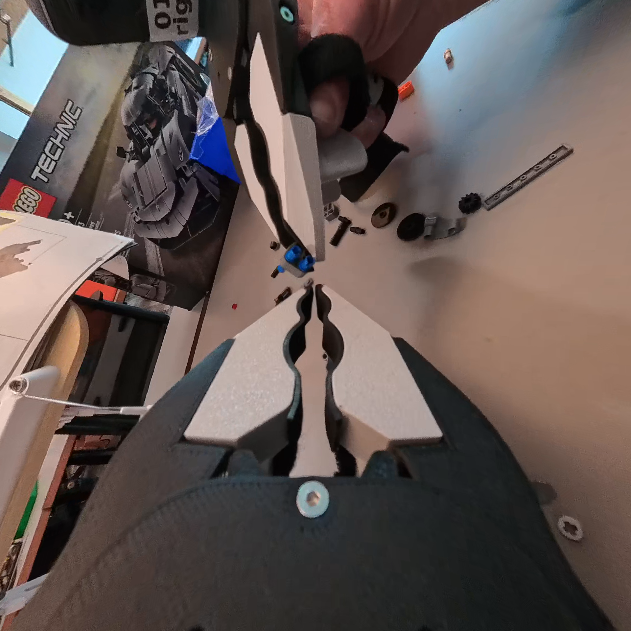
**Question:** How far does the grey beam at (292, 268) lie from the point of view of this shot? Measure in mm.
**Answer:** 136 millimeters

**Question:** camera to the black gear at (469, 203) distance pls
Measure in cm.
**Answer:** 17.9 centimeters

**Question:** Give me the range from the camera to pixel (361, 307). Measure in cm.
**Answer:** 22.6 centimeters

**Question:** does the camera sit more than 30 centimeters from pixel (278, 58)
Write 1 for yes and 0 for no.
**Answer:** 0

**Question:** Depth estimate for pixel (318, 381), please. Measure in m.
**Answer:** 0.235 meters

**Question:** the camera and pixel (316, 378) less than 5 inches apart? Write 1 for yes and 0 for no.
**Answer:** 0

